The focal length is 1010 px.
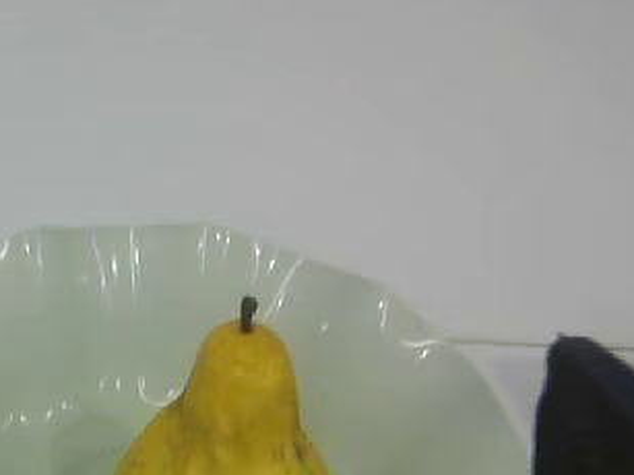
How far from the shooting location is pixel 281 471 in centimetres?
29.3

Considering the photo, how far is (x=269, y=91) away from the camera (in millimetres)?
657

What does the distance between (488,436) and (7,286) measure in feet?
0.568

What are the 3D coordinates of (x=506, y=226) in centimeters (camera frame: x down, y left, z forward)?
(-0.7, -10.4, 57.3)

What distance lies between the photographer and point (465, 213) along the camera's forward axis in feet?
1.890

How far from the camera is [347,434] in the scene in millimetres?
378

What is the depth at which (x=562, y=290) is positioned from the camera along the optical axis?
53.0 cm

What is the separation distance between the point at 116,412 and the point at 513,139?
0.376 m

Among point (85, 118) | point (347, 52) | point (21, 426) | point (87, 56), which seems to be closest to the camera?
point (21, 426)

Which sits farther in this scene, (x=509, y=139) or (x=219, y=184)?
(x=509, y=139)

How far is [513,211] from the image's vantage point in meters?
0.588

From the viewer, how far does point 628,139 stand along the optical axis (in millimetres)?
706

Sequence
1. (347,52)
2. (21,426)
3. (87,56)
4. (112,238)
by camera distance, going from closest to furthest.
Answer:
1. (21,426)
2. (112,238)
3. (87,56)
4. (347,52)

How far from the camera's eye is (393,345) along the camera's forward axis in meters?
0.381

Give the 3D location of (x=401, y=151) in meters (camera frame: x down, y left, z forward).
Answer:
(-0.052, -0.051, 0.623)

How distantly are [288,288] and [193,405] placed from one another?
107mm

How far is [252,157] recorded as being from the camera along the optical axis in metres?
0.576

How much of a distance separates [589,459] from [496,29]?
76.8 centimetres

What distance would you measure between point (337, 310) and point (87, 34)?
14.54 inches

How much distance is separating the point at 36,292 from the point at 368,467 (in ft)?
0.440

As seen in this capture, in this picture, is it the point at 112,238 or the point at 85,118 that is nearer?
the point at 112,238

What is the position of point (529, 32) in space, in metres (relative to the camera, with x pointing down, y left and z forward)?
(-0.172, -0.177, 0.854)
